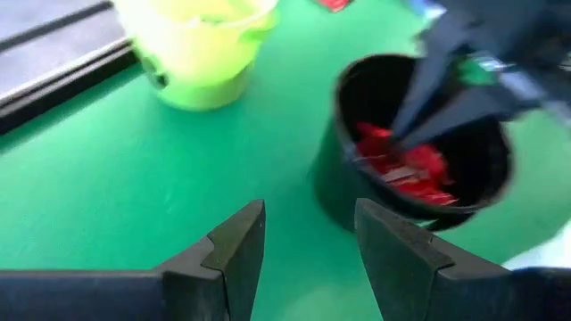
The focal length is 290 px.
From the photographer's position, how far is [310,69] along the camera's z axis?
39.2 centimetres

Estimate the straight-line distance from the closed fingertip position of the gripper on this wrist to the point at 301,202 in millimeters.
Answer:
178

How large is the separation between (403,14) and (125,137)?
50.5 centimetres

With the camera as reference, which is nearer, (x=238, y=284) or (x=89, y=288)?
(x=89, y=288)

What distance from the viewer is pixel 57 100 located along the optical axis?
0.936 ft

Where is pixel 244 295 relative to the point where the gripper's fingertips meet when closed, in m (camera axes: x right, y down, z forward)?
(-0.021, 0.015, -0.036)

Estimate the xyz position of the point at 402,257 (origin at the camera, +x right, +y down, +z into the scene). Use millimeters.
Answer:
(29, 24, 72)

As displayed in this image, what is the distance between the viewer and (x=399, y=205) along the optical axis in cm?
18.0

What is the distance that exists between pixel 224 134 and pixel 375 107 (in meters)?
0.158

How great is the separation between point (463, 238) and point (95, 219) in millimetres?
353

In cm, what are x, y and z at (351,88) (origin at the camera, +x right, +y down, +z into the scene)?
(5.5, -6.4, 24.8)

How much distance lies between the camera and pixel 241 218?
0.086 meters

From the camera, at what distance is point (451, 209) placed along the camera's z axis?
0.174 meters

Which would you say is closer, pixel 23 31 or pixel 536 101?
pixel 536 101

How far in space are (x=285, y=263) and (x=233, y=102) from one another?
0.617 ft

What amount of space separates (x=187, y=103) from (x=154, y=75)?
4.1 cm

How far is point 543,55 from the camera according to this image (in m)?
0.148

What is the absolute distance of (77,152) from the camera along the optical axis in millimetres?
267

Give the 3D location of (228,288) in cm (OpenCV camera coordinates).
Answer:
(-1.2, 2.6, 6.0)

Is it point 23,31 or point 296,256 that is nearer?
point 296,256

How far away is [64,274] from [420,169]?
0.265 metres

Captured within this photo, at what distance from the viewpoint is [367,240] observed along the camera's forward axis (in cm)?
9.4

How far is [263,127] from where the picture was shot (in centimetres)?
32.6

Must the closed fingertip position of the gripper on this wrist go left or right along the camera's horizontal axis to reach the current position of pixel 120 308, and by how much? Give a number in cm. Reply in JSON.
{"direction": "left", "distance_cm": 3.1}

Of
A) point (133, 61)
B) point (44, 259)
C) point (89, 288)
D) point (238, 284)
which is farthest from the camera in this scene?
point (133, 61)

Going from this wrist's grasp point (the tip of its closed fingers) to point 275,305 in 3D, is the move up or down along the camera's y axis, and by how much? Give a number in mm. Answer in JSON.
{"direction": "down", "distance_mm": 96}

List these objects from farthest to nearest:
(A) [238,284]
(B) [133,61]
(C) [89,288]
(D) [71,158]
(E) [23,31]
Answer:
(E) [23,31] → (B) [133,61] → (D) [71,158] → (A) [238,284] → (C) [89,288]
